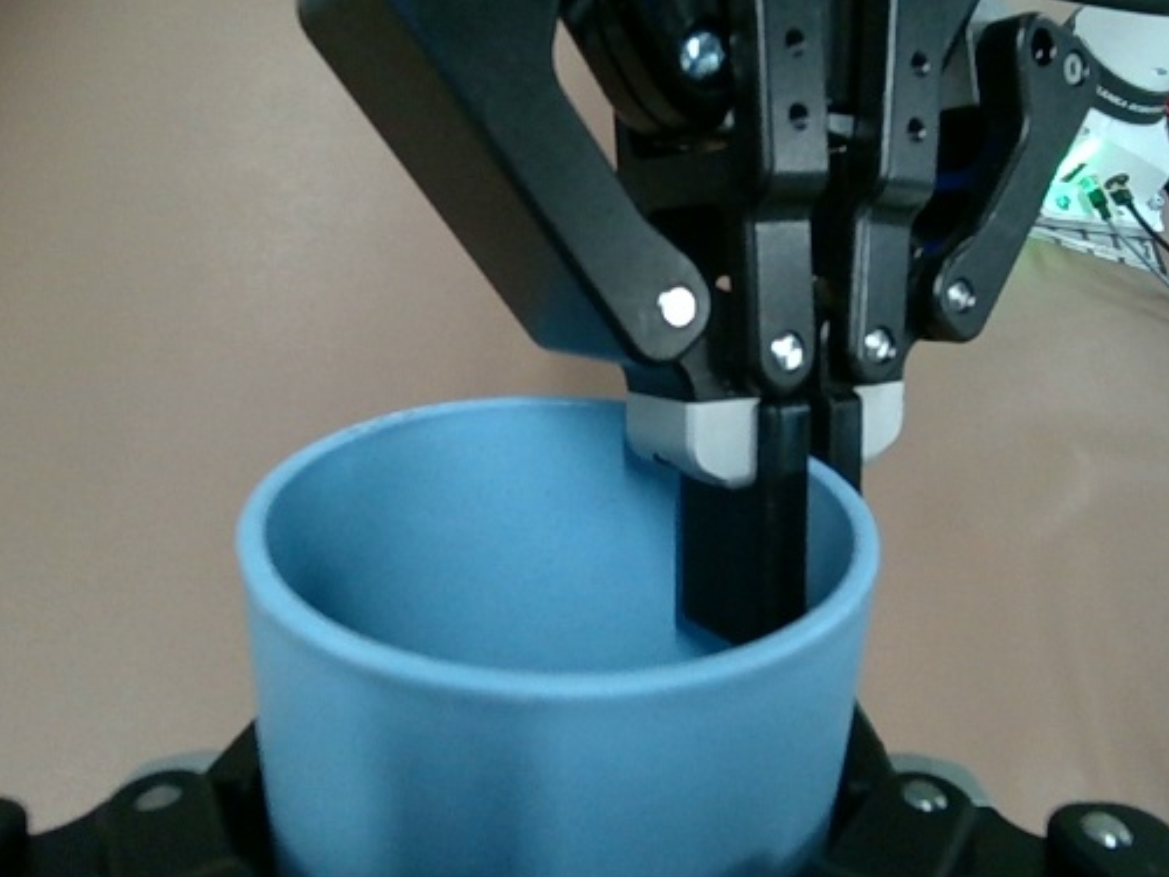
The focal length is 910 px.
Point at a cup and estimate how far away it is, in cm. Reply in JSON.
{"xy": [557, 655], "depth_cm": 16.7}
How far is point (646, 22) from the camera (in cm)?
12.1
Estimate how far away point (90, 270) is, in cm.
55.4
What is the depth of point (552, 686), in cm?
9.4
